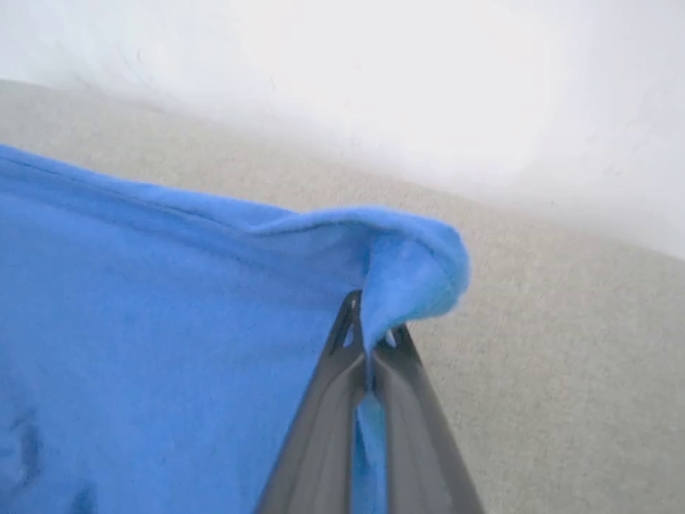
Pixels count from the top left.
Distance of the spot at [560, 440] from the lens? 224 mm.
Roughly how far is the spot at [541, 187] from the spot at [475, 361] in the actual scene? 299 mm.
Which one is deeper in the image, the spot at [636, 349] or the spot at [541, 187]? The spot at [541, 187].
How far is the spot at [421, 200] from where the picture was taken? 353 mm.
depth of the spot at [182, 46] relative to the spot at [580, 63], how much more 182 mm.
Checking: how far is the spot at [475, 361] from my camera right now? 254 mm.
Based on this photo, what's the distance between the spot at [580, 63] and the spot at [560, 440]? 330 mm.
